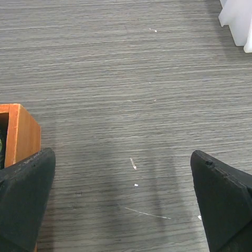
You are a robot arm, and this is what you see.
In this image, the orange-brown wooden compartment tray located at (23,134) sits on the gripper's left.
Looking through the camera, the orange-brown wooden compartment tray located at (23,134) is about 0.157 meters away.
